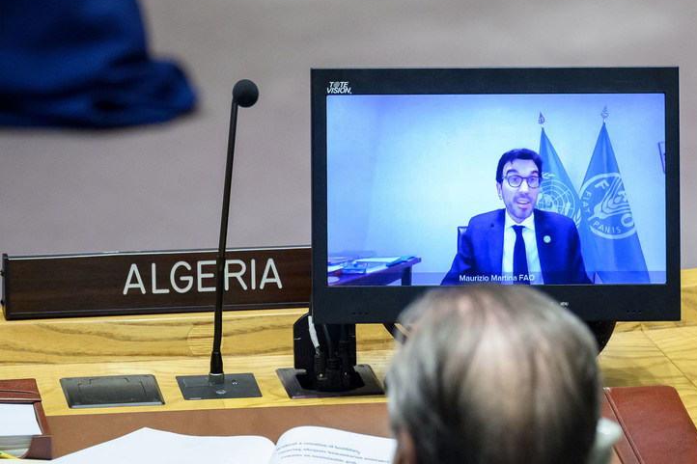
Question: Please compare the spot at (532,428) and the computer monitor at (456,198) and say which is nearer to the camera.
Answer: the spot at (532,428)

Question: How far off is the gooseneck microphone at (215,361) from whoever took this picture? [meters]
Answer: about 1.72 meters

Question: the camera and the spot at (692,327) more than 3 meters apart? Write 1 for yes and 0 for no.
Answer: 0

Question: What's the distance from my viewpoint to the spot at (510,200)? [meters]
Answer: about 1.68 meters

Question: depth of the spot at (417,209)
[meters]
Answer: about 1.68 meters

